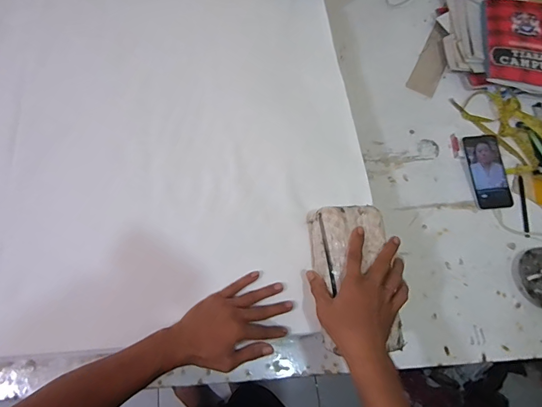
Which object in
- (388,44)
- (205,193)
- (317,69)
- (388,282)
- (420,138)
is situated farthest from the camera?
(388,44)

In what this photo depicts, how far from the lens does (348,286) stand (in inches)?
20.13

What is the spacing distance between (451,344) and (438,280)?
113 millimetres

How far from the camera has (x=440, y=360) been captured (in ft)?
2.224

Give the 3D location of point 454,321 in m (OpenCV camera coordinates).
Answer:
(0.341, 0.218, 0.705)

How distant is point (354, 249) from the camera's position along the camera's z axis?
53.7 cm

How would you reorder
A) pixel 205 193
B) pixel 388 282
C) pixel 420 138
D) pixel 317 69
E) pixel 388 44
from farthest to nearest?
pixel 388 44
pixel 420 138
pixel 317 69
pixel 205 193
pixel 388 282

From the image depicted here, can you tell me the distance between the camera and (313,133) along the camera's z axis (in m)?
0.663

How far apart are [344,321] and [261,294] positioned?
0.448 feet

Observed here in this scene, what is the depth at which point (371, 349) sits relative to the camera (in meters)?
0.468

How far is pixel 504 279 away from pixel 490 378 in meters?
0.954

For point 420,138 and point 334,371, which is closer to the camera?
point 334,371

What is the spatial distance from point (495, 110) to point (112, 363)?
3.105ft

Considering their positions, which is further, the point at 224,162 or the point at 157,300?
the point at 224,162

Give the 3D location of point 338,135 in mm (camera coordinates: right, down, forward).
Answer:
(125, -130, 668)

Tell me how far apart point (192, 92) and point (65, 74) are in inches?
9.86

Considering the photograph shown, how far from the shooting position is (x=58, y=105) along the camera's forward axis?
0.619 m

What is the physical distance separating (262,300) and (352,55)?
661mm

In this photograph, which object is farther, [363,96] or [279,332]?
[363,96]

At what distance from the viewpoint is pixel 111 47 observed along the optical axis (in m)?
0.652

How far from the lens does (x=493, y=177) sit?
0.794 meters

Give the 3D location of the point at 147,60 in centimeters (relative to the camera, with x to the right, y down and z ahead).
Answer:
(-24.7, -28.6, 66.1)

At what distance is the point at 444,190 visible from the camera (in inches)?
31.12
